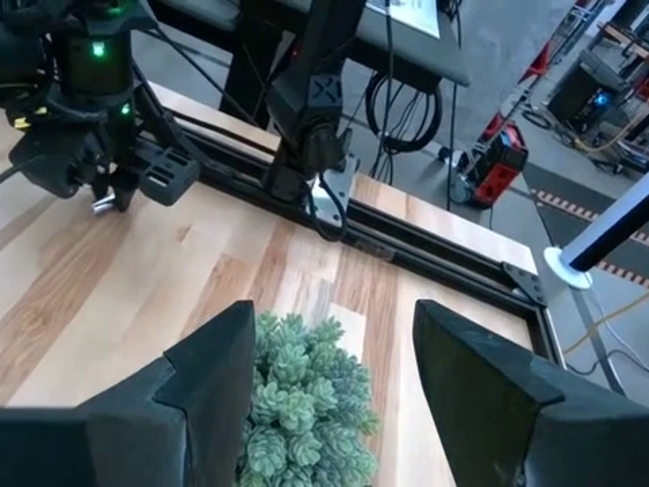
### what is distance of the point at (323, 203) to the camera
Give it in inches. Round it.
Approx. 22 inches.

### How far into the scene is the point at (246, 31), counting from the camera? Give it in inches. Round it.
Approx. 31 inches.

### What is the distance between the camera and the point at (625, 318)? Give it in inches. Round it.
Approx. 97 inches.

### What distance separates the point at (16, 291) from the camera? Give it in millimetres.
Approx. 352 millimetres.

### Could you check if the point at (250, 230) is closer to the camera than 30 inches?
Yes.

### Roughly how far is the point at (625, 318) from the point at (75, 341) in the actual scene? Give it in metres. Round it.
Approx. 2.80 metres.

